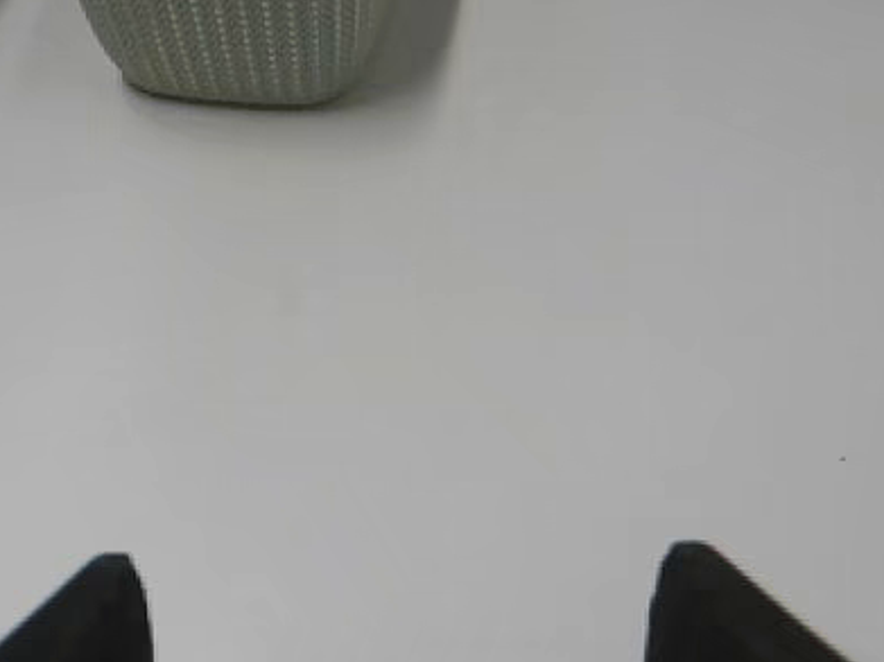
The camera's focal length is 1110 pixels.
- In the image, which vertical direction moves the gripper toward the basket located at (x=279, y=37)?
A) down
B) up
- B
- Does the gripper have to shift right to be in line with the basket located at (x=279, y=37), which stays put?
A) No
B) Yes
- A
